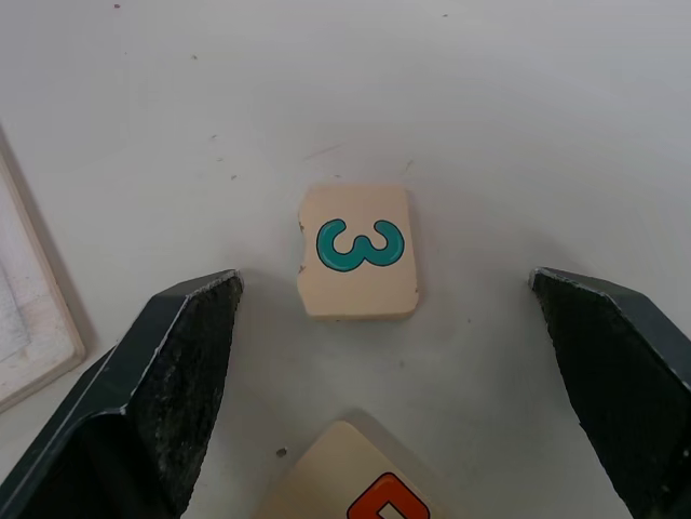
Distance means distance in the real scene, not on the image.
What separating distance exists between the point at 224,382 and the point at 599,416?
7.4 cm

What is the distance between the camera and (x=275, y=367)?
94 millimetres

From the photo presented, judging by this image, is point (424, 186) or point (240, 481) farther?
point (424, 186)

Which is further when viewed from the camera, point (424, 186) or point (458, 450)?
point (424, 186)

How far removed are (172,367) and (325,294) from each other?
0.133 ft

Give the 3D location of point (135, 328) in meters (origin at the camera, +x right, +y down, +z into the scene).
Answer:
(-0.033, 0.011, 0.067)

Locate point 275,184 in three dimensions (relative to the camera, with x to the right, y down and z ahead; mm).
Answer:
(-19, -20, 115)

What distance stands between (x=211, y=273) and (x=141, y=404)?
5.0 cm

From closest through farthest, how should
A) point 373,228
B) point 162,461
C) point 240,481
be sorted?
1. point 162,461
2. point 240,481
3. point 373,228

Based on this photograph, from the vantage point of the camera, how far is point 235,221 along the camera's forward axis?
11.0 centimetres

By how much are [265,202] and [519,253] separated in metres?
0.07

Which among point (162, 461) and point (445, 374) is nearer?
point (162, 461)

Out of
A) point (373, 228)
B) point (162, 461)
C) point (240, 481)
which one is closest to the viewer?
point (162, 461)

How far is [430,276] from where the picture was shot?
0.336ft

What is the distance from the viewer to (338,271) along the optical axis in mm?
100

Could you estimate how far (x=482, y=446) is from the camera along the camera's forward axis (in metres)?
0.09

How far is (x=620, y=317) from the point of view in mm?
69

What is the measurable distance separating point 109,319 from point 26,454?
0.05 metres

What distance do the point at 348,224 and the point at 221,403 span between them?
0.05 metres

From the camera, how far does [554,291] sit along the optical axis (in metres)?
0.09

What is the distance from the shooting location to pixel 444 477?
0.277ft

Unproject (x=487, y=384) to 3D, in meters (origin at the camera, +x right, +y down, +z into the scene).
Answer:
(0.031, 0.028, 0.092)

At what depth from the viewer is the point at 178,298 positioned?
7.4cm
